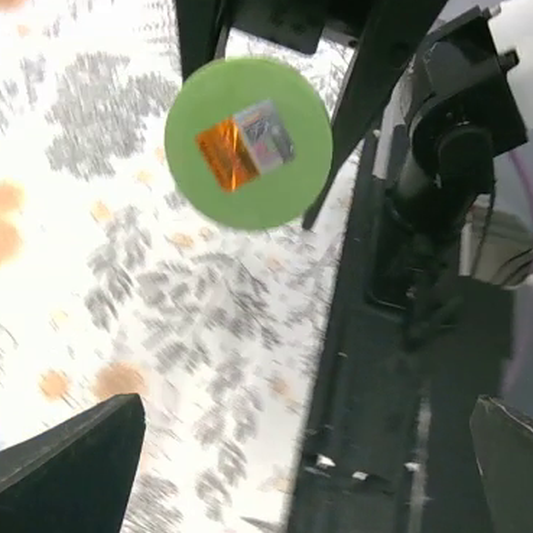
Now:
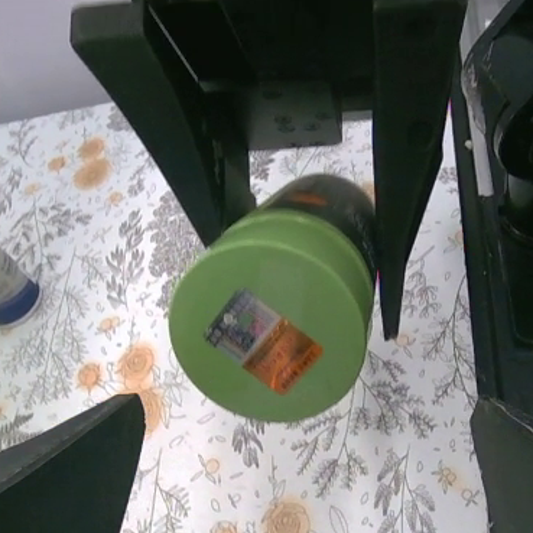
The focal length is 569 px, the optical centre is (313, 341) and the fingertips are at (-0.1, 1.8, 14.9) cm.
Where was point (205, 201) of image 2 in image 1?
[202, 39]
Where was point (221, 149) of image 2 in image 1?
[225, 3]
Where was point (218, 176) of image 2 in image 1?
[217, 25]
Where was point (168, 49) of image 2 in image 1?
out of view
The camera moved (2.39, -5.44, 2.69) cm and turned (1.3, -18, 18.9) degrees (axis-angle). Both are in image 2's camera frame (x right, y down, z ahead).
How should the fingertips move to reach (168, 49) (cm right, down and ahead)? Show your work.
Match in image 1: out of view, so can't triangulate
Estimated depth ≈ 15.3 cm
Right of the camera = (x - centre x) · depth / focal length = (168 - 313) · 15.3 / 569 = -3.9 cm
Down from the camera = (y - centre y) · depth / focal length = (49 - 341) · 15.3 / 569 = -7.9 cm
Offset = (right, down, depth) - fingertips = (-3.9, -7.9, 15.3) - (-0.1, 1.8, 14.9) = (-3.8, -9.7, 0.4) cm
Between the fingers? no
